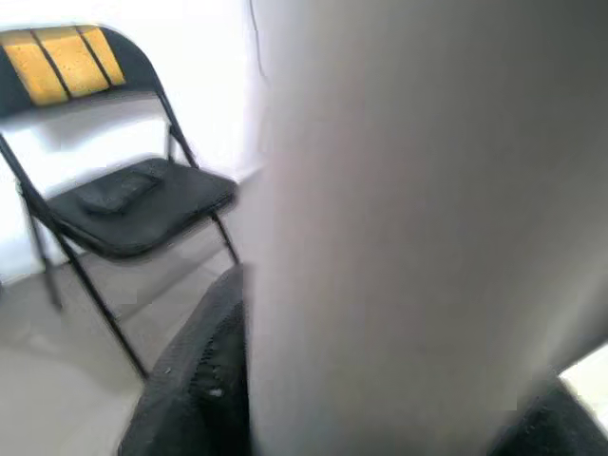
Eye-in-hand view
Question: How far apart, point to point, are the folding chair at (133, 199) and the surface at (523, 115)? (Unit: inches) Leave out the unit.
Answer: 32.8

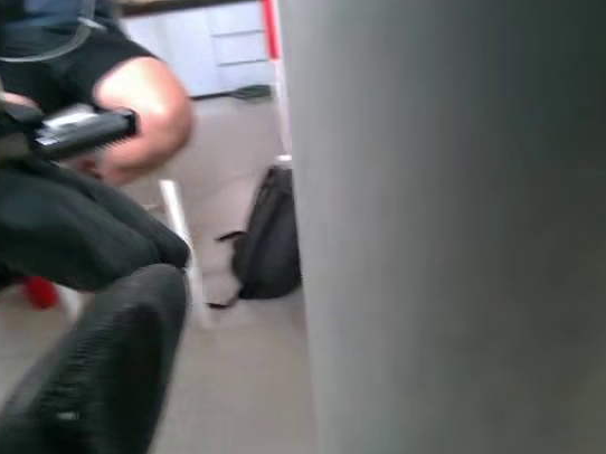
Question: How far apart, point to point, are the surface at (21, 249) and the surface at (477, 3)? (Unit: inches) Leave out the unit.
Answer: 5.9

